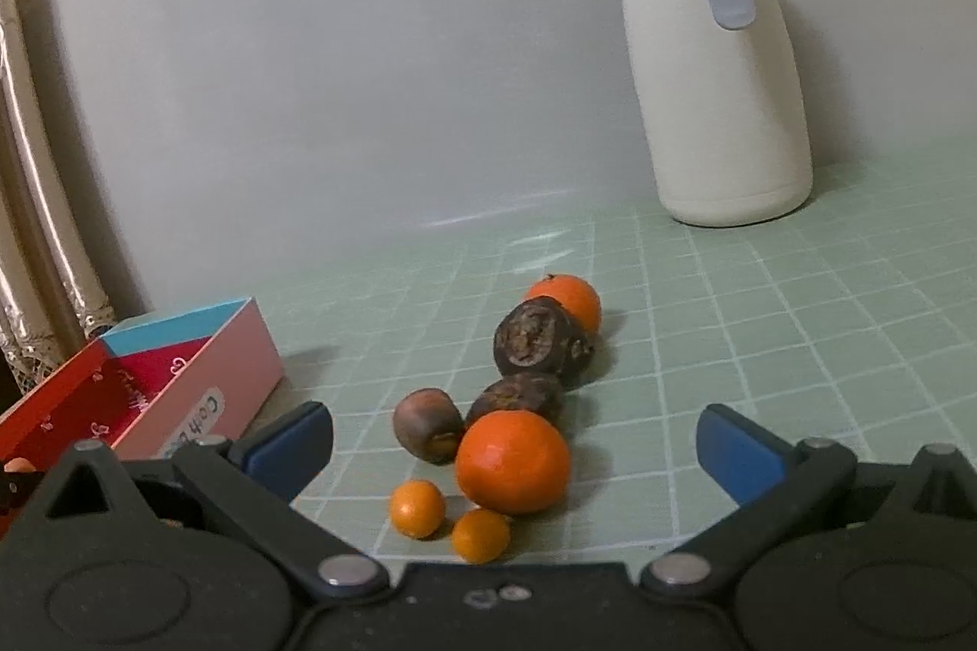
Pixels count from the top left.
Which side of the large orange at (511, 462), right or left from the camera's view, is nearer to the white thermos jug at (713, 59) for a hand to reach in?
right
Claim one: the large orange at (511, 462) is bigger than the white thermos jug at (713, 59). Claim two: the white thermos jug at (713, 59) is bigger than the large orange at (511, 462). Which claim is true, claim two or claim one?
claim two
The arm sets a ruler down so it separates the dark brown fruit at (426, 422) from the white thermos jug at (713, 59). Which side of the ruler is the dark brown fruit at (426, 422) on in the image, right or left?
left
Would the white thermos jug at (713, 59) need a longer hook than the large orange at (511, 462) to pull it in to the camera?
yes
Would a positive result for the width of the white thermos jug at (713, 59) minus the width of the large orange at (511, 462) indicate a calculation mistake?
no
